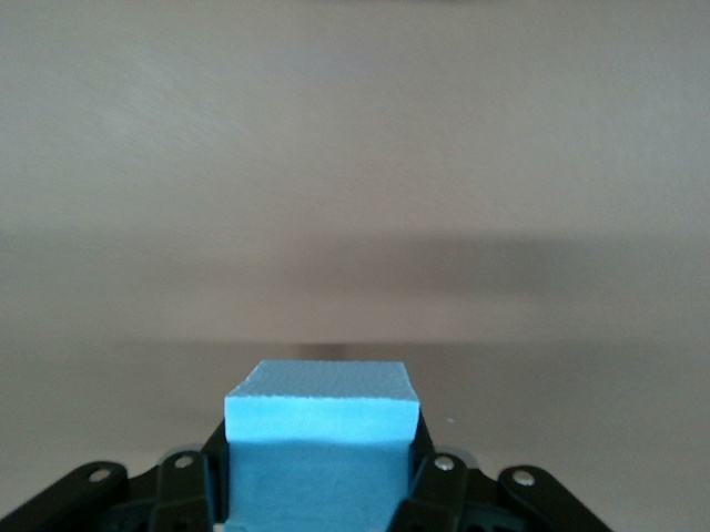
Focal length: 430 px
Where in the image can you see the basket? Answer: The camera can't see the basket from here.
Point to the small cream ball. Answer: This image doesn't seem to have a small cream ball in it.
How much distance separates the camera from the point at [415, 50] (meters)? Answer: Roughly 0.198 meters.
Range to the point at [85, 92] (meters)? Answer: Roughly 0.198 meters.
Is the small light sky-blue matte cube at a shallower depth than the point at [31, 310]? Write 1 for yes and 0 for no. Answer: 1
